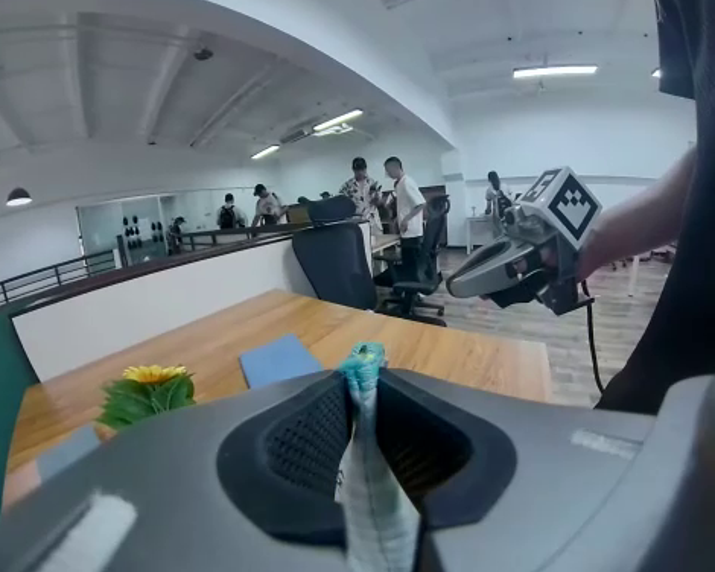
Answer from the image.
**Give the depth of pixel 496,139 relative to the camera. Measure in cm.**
329

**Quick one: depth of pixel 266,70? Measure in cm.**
237

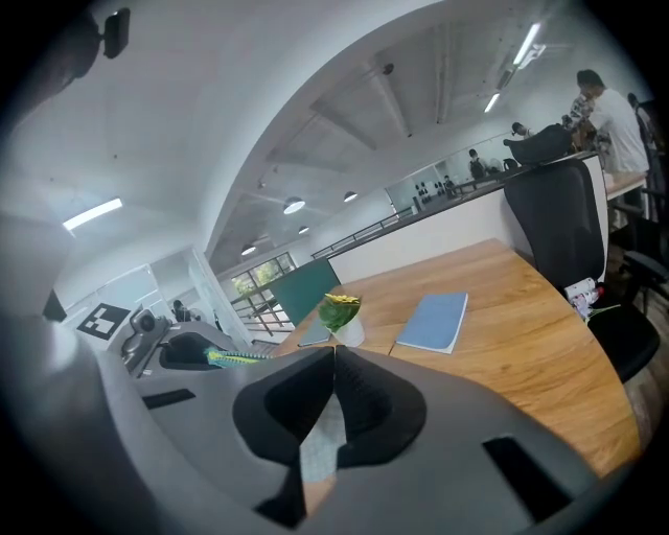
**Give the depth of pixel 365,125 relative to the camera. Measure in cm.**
316

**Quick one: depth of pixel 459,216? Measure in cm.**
60

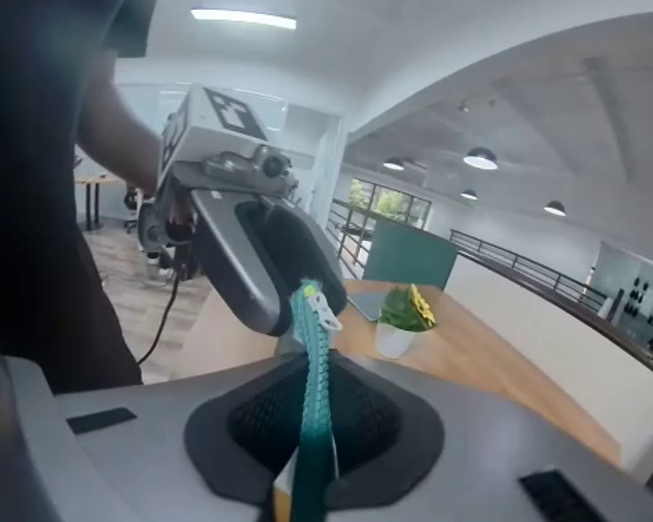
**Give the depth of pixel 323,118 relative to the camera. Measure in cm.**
312

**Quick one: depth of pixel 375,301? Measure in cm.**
74

